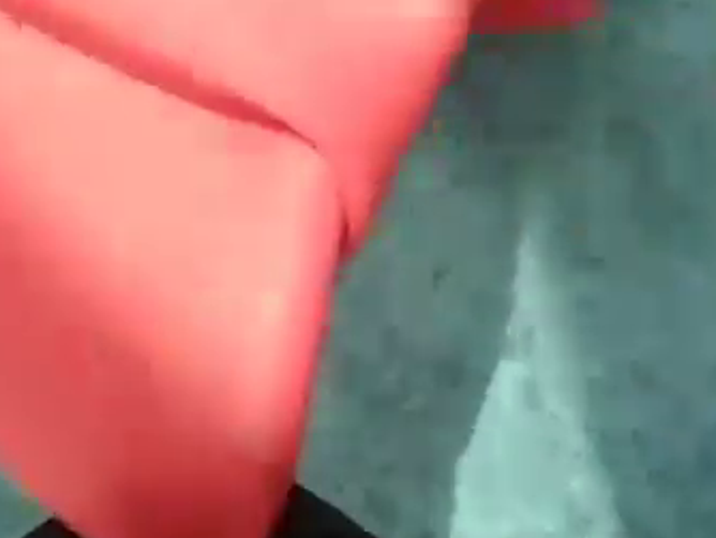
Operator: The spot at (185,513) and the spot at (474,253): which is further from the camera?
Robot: spot at (474,253)
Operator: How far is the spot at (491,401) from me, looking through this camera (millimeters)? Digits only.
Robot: 222
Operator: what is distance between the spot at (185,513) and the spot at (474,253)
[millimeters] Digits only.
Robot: 104
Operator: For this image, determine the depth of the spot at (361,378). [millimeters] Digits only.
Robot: 218
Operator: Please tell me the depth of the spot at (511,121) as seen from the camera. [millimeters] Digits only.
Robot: 195
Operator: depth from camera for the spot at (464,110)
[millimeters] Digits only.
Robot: 194
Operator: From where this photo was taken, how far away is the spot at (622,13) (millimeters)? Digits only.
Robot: 188
